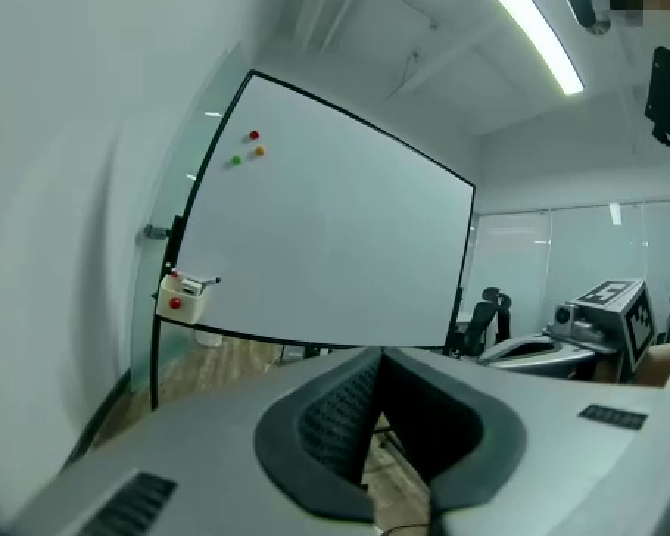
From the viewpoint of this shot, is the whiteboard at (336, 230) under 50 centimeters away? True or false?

false

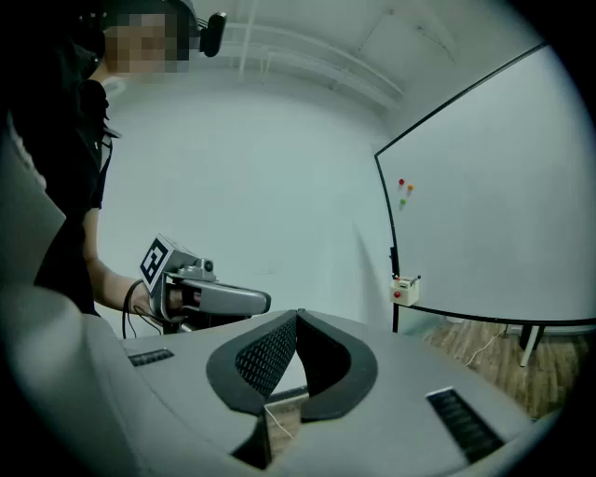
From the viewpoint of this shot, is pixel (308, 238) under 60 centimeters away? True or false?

false

